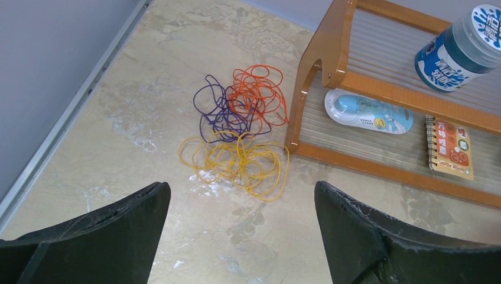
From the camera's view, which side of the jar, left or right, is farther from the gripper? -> Right.
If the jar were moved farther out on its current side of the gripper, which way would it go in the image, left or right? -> Right.
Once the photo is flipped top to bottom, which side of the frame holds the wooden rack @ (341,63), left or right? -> Right.
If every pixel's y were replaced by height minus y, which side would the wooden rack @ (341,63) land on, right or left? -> Right.
